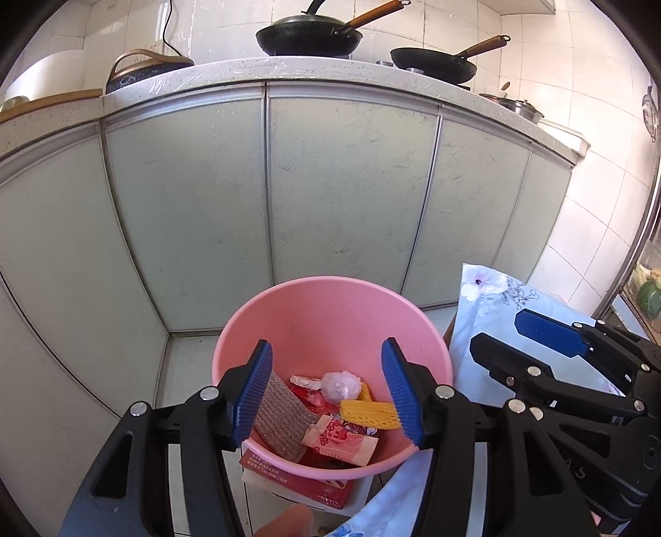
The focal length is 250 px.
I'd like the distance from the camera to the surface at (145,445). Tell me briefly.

4.7cm, roughly.

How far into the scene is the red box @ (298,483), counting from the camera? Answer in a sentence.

It's about 29.3cm away.

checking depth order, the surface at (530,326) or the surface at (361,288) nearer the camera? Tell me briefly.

The surface at (530,326), it seems.

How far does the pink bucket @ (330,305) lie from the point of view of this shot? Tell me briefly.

32.4cm.

